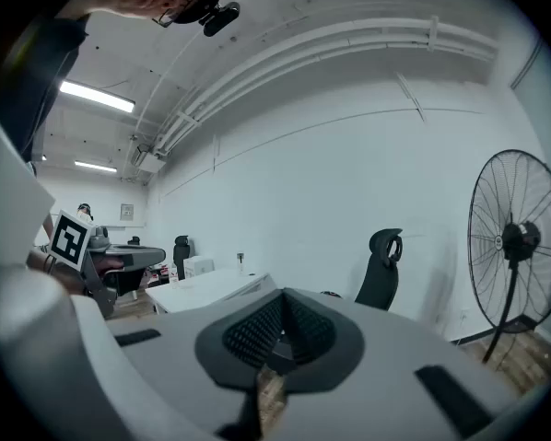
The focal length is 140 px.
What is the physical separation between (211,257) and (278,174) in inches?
55.30

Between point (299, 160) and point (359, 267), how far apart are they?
1.050 metres

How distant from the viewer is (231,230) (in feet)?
5.216

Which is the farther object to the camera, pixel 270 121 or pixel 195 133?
pixel 195 133

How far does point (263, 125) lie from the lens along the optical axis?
1.437 meters

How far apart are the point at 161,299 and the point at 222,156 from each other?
1.770 metres

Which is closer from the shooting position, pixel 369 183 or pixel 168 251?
pixel 369 183

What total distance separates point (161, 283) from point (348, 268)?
245.6cm

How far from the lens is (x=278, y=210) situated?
129.2cm

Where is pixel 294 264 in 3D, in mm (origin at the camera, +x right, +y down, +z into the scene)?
(168, 397, 1193)

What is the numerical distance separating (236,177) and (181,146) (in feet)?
7.481

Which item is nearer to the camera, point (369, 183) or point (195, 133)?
point (369, 183)

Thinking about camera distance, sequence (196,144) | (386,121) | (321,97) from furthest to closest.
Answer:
(196,144), (321,97), (386,121)

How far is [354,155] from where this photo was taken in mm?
970

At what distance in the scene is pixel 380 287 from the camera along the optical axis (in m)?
0.459

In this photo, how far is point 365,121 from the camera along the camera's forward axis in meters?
0.910

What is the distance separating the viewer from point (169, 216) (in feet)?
8.498

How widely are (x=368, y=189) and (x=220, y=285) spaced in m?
1.363

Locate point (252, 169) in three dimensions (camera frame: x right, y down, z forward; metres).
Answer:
(-0.265, -0.567, 1.479)

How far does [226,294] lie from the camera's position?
83.4 cm

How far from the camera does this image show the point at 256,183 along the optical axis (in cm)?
143.7

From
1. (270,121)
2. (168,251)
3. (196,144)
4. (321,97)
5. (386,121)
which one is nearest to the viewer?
(386,121)

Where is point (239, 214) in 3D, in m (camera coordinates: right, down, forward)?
(-0.414, -0.073, 1.539)
